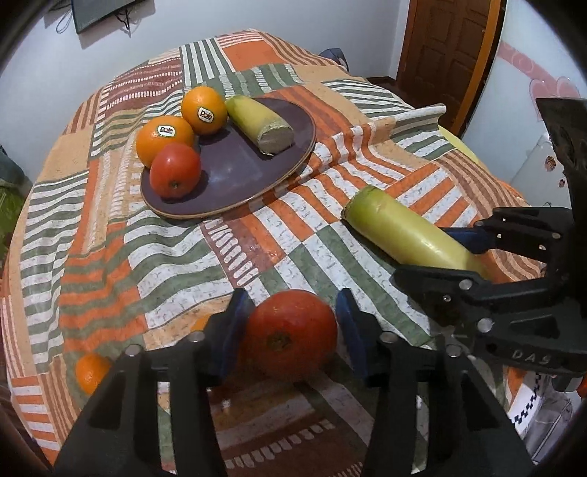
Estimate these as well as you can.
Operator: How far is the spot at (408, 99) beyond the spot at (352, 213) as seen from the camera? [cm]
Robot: Approx. 139.2 cm
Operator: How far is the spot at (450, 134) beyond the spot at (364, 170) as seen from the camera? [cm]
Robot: Approx. 10.1 cm
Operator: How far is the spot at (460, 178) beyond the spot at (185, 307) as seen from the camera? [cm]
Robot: Approx. 5.8 cm
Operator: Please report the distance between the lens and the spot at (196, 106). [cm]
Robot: Approx. 19.4 cm
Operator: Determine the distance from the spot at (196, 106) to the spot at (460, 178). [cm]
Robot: Approx. 29.0 cm
